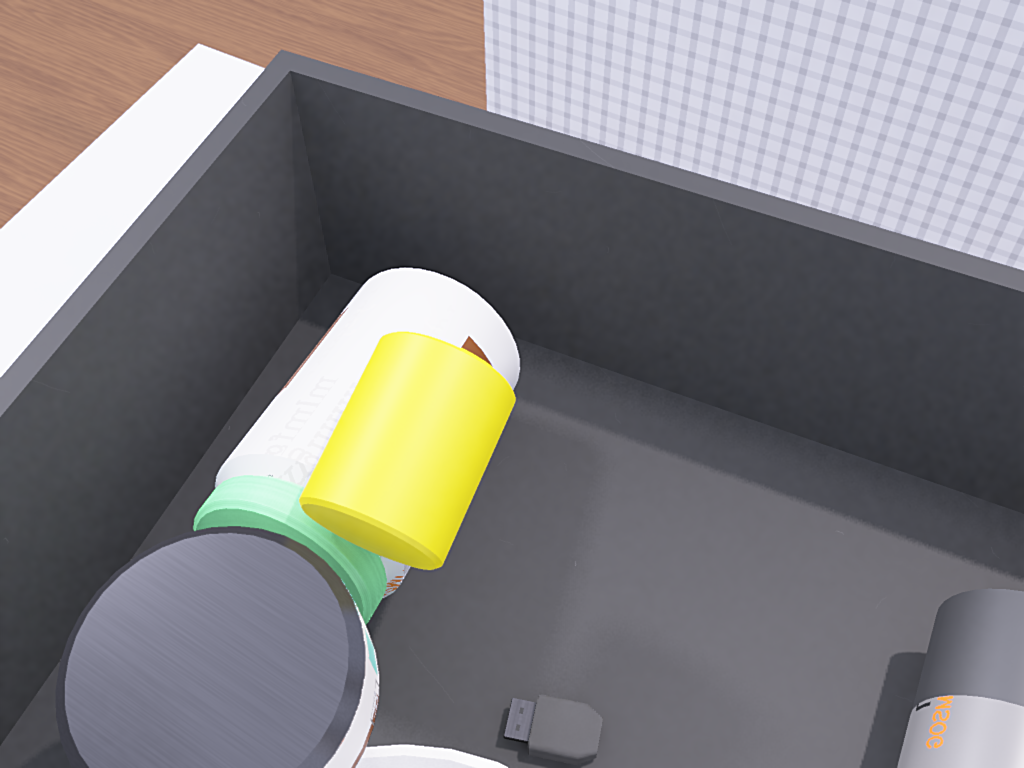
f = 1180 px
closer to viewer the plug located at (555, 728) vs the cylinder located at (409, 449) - The cylinder.
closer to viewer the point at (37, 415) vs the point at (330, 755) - The point at (330, 755).
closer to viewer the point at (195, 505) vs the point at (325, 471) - The point at (325, 471).
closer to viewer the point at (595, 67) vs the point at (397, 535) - The point at (397, 535).
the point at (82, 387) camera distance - 15.3 inches.
